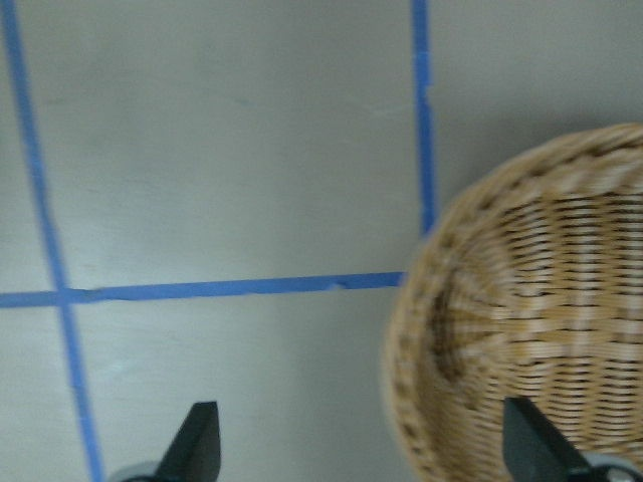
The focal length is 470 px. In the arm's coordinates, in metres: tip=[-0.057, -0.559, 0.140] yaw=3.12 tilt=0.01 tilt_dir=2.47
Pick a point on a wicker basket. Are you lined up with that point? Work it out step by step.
Wicker basket: at (520, 300)
Where the gripper would land: (340, 303)
Offset right in the picture: about 0.111 m
Offset up in the picture: about 0.002 m
Picture right, in the arm's axes = (cos(yaw), sin(yaw)) = (cos(3.12), sin(3.12)) = (-1.000, 0.022)
Picture up, in the arm's axes = (-sin(yaw), cos(yaw)) = (-0.022, -1.000)
Move = offset right * picture right + offset up * picture up = 0.111 * (-1.000, 0.022) + 0.002 * (-0.022, -1.000) = (-0.111, 0.000) m
Goal = tip + move = (-0.057, -0.559) + (-0.111, 0.000) = (-0.168, -0.559) m
Length of the move = sqrt((-0.111)^2 + 0.000^2) = 0.111 m
Lined up (within 0.02 m)? 0.111 >= 0.02, so no
